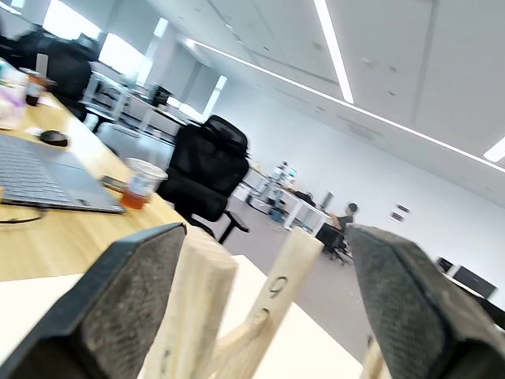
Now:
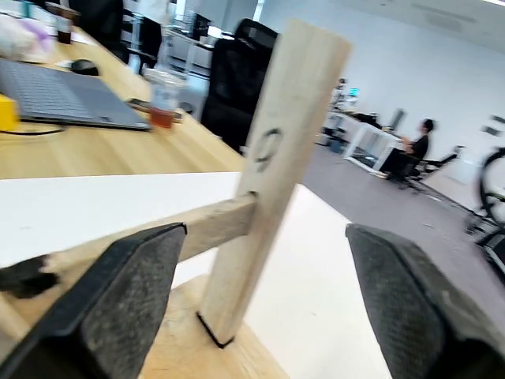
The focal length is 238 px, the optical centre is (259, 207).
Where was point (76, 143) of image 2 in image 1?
[54, 230]
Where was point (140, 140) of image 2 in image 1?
[114, 224]
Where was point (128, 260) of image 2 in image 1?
on the gripper
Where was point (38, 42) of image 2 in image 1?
[10, 110]
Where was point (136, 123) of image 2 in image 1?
[111, 206]
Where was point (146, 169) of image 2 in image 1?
hidden
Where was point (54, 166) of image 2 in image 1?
[34, 260]
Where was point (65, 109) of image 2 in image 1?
[42, 190]
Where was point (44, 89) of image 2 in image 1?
[19, 165]
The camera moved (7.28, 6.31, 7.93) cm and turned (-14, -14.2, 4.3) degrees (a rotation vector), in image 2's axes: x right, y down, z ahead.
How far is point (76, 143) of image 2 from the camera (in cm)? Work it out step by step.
Match in image 1: (54, 230)
Lens distortion: small
With the camera's turn undone = (54, 230) rotated by (14, 14.2, -4.3) degrees = (140, 183)
Disparity in x = 140 - 76 = 64 px
Pixels from centre = 140 - 259 = -119 px
Depth = (focal length · move right - pixels from centre · move ahead) / disparity = (238 · 7.28 - (-119) · 7.93) / 64 = (1732.64 - (-943.67)) / 64 = 2676.31 / 64 = 41.8 cm
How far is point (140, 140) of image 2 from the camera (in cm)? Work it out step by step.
Match in image 1: (114, 224)
Lens distortion: small
With the camera's turn undone = (114, 224) rotated by (14, 14.2, -4.3) degrees = (184, 174)
Disparity in x = 184 - 140 = 44 px
Pixels from centre = 184 - 259 = -75 px
Depth = (focal length · move right - pixels from centre · move ahead) / disparity = (238 · 7.28 - (-75) · 7.93) / 44 = (1732.64 - (-594.75)) / 44 = 2327.39 / 44 = 52.9 cm
